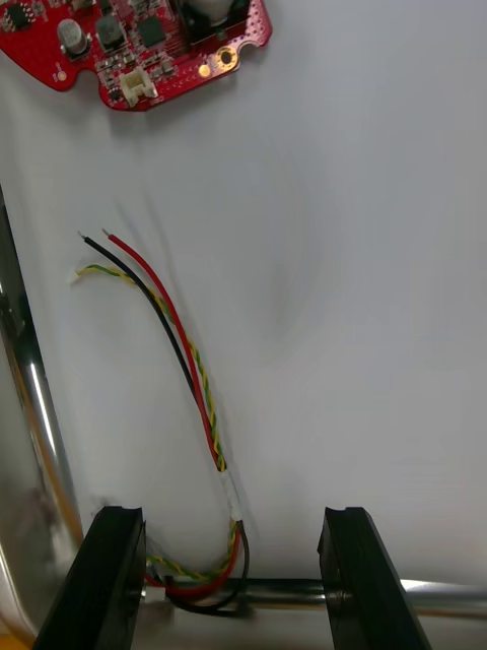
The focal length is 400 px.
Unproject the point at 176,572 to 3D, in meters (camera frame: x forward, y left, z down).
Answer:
(0.179, 0.026, 0.111)

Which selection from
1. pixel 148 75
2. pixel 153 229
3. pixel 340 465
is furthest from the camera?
pixel 340 465

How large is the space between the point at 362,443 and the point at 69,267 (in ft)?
0.414

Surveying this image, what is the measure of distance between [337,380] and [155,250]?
0.260ft

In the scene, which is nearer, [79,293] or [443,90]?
[443,90]

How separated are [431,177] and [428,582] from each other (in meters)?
0.163

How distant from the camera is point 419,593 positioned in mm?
167

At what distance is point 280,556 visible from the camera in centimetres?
17.2

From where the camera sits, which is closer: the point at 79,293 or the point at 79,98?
the point at 79,98

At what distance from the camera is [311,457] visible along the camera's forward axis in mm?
156

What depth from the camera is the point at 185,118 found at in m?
0.123

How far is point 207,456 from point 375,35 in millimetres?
152

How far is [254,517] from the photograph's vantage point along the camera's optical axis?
16.7 cm

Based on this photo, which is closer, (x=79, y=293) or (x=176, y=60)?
(x=176, y=60)

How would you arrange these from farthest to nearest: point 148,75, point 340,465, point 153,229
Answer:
1. point 340,465
2. point 153,229
3. point 148,75

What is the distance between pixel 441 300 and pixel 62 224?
131 millimetres

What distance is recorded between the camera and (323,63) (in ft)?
0.379

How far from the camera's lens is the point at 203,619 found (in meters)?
0.170

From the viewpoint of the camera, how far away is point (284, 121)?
0.121 metres

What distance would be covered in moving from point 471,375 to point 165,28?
145mm

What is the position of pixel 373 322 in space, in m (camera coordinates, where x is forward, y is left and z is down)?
(0.138, -0.048, -0.001)

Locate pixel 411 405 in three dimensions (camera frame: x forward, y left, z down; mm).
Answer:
(146, -64, 30)

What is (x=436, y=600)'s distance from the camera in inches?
6.51
